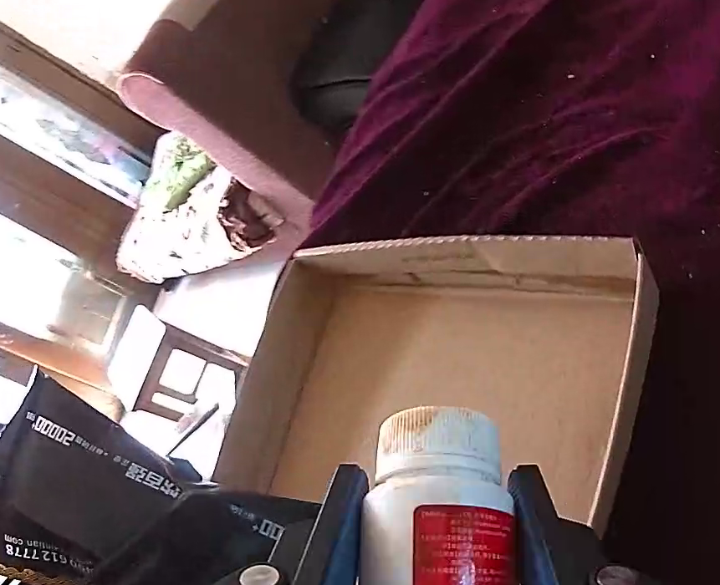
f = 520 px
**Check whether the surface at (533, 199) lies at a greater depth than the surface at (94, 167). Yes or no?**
No

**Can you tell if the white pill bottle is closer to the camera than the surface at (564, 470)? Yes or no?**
Yes

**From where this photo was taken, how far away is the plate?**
I can't find the plate in this picture.

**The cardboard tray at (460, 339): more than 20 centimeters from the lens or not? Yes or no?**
Yes

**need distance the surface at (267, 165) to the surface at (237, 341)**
77.5 centimeters

